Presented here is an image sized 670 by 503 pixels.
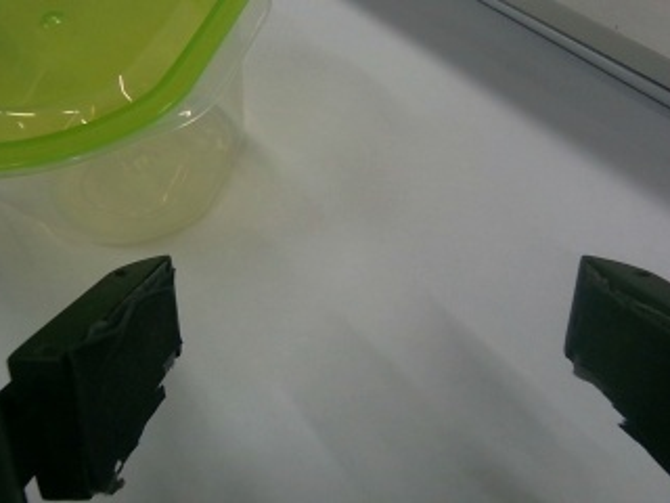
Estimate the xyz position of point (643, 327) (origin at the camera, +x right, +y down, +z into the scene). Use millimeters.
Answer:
(48, 12, 71)

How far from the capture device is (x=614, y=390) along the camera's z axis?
78mm

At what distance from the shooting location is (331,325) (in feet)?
0.451

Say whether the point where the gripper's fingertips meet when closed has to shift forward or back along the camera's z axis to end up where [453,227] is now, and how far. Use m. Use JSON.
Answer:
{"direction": "forward", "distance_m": 0.039}

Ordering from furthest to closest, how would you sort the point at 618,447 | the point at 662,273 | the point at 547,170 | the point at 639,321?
the point at 547,170 → the point at 662,273 → the point at 618,447 → the point at 639,321

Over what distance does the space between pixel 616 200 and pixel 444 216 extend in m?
0.058

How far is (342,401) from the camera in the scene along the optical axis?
127mm

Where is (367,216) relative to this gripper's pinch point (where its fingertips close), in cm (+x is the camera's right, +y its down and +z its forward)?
(0.3, -1.8, 4.2)

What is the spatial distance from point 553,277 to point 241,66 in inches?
5.82

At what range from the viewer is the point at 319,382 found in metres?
0.130

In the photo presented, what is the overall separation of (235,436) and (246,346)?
0.025m

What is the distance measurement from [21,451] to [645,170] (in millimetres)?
187

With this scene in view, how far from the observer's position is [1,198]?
6.61 inches

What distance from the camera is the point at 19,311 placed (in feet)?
0.477

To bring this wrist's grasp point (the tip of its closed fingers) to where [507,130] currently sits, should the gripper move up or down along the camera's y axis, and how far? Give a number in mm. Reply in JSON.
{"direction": "up", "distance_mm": 51}

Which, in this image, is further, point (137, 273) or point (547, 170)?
point (547, 170)

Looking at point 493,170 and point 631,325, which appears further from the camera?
point 493,170

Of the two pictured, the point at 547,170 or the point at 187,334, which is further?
the point at 547,170

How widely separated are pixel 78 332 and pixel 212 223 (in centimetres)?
9.5

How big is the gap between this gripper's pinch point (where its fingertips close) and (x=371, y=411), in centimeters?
4.0

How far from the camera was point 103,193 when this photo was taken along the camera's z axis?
166 mm

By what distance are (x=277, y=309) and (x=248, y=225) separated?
33 mm

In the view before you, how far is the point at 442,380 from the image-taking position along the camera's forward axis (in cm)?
12.8

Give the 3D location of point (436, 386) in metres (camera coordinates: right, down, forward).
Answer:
(0.028, 0.038, 0.127)

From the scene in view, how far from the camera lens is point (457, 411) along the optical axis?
0.407 ft

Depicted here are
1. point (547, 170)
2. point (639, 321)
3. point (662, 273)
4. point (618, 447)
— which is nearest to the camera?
point (639, 321)

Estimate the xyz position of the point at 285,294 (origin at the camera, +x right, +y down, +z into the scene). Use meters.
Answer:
(-0.015, 0.013, 0.143)
